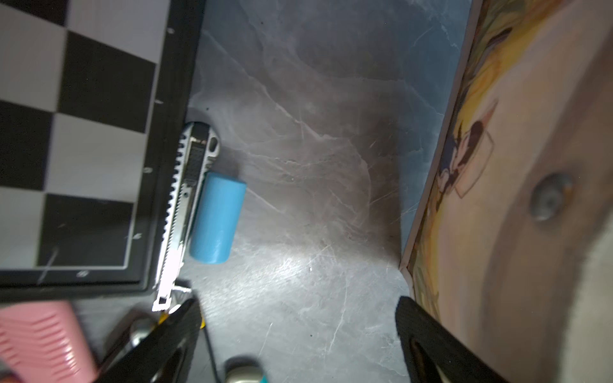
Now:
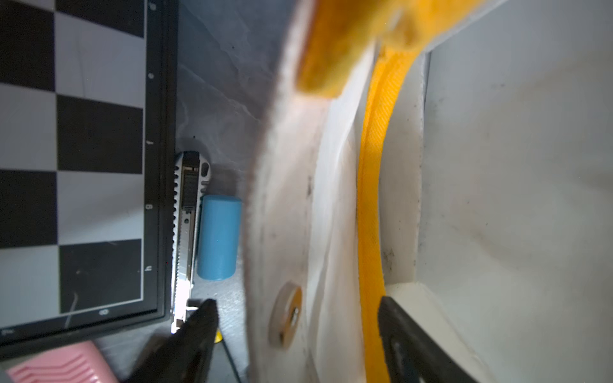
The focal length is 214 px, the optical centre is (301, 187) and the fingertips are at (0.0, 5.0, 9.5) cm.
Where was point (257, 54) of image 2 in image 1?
[285, 34]
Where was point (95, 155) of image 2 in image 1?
[99, 104]
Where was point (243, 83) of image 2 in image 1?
[267, 62]
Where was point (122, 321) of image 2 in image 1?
[100, 287]
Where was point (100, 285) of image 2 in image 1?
[82, 244]
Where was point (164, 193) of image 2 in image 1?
[165, 159]
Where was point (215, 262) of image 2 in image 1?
[210, 244]
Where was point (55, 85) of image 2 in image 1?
[67, 19]
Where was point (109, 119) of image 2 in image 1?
[119, 68]
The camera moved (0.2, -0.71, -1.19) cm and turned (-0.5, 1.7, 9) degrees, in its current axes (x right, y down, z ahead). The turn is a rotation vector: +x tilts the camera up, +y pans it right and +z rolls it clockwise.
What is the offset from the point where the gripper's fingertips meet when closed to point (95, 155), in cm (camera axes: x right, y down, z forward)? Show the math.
Match in image 1: (99, 104)
Lens distortion: small, but non-square pixels can throw off triangulation
Estimated depth ≈ 11.4 cm
Right of the camera = (x − centre x) × depth ÷ focal length = (95 − 301) × 11.4 ÷ 214 = -11.0 cm
Down from the camera = (y − centre y) × depth ÷ focal length = (155 − 187) × 11.4 ÷ 214 = -1.7 cm
Offset = (right, down, depth) − fingertips = (-11.0, -1.7, 11.4) − (0.0, 5.0, 9.5) = (-11.0, -6.7, 1.9) cm
Between the fingers? no
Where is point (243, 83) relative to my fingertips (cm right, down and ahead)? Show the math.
Match in image 1: (267, 62)
Lens distortion: small
Corrected for the turn = (267, 62) rotated by (0.5, -1.7, -9) degrees = (241, 66)
Disparity in y = 66 − 83 = -17 px
Pixels from centre = 66 − 187 = -121 px
Depth = (focal length × move down − pixels from centre × move ahead) ÷ disparity = (214 × (-0.71) − (-121) × (-1.19)) ÷ (-17) = (-151.94 − 143.99) ÷ (-17) = -295.93 ÷ (-17) = 17.4 cm
Right of the camera ≈ -4.6 cm
Down from the camera ≈ -8.0 cm
Offset = (right, down, depth) − fingertips = (-4.6, -8.0, 17.4) − (0.0, 5.0, 9.5) = (-4.6, -13.0, 7.9) cm
Between the fingers? no
